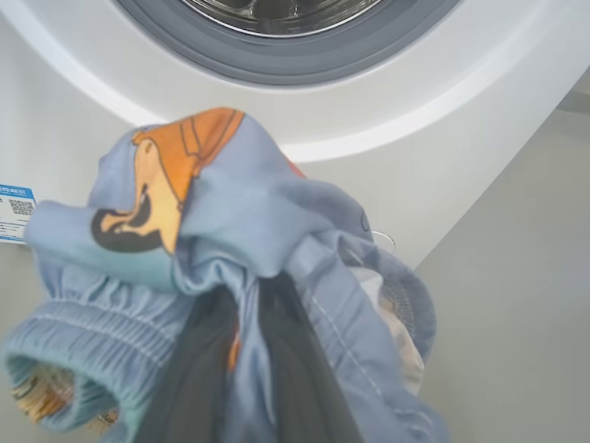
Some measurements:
(1) Please report the distance between the lens and the point at <280, 46>. Report lengths in centimeters. Leave out the unit.
Solution: 33.4
(2) How far is the point at <376, 130> from me, looking through this camera? Report lengths in centimeters. Leave out the unit.
Solution: 39.5
(3) What distance is the point at <539, 189> from the camera at? Report lengths in centimeters. Leave out the unit.
Solution: 92.5
(4) The point at <280, 46> from the point at <376, 130>, distance? Report lengths in centimeters. Leave out the unit.
Solution: 12.8
(5) I need the actual distance from the point at <25, 19> to the point at <539, 189>, not the on-screen one. Report lengths in centimeters. Leave out the unit.
Solution: 100.6
(6) Say the depth of the point at <1, 139>. Report lengths in centimeters. Leave out the unit.
Solution: 34.1
